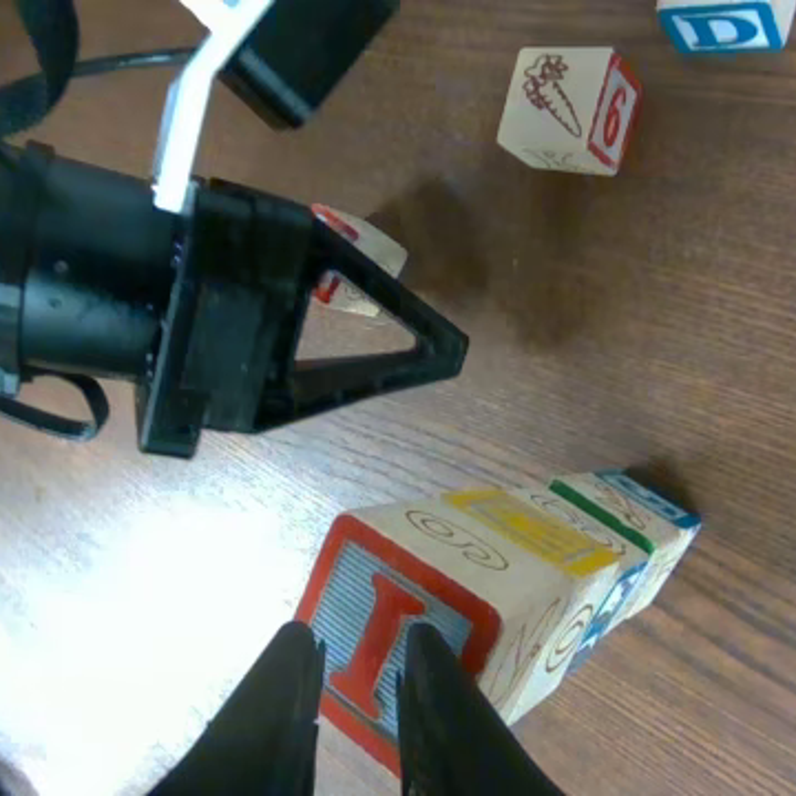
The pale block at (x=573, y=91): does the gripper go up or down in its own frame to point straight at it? The gripper should go up.
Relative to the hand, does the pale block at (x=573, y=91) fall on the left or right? For the pale block at (x=573, y=91), it's right.
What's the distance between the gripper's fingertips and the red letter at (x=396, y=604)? It's 1.7 centimetres.
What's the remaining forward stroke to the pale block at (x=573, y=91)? Roughly 15.9 centimetres.
